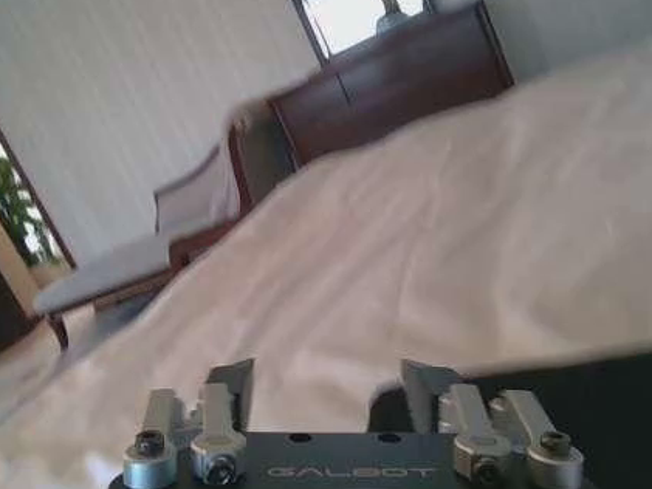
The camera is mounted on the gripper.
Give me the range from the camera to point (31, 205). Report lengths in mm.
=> 4657 millimeters
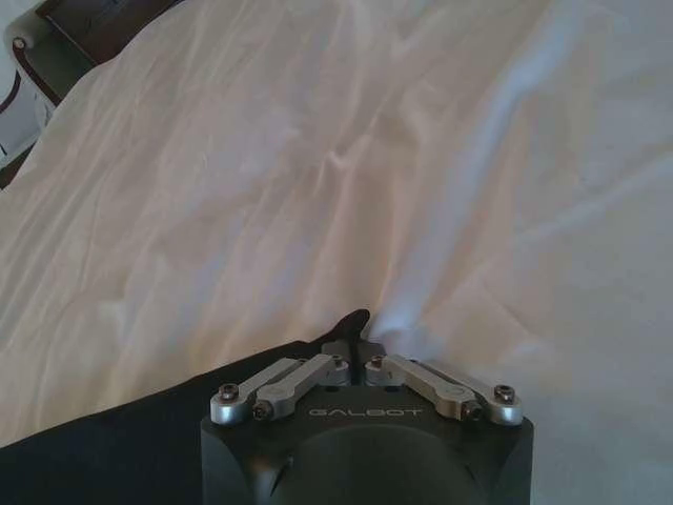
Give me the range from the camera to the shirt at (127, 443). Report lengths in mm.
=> 243 millimeters
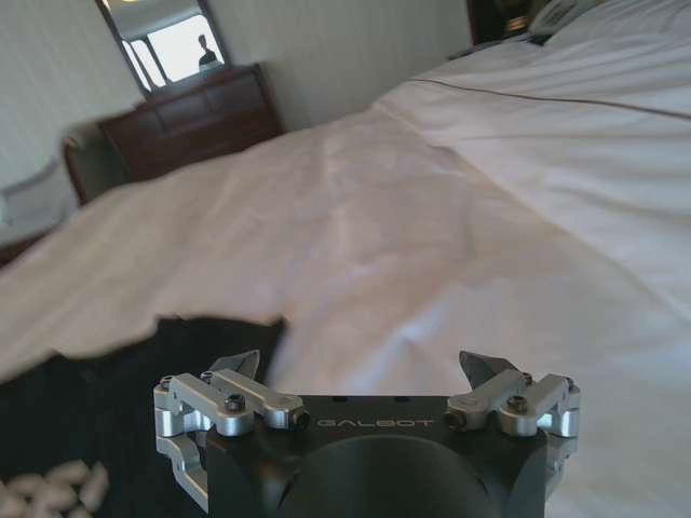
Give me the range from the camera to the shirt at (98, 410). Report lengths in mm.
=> 435 millimeters
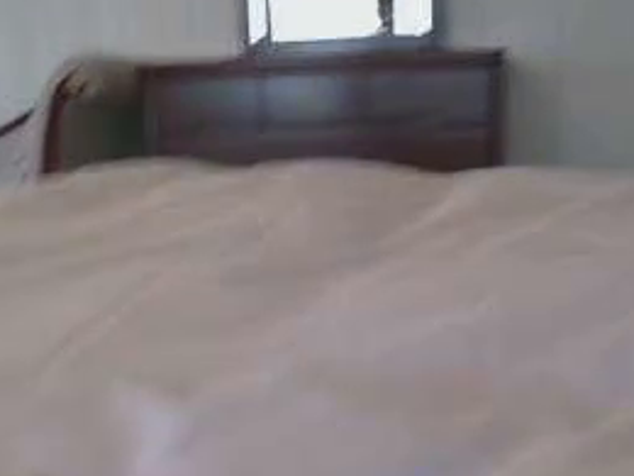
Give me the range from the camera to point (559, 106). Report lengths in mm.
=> 3363 millimeters
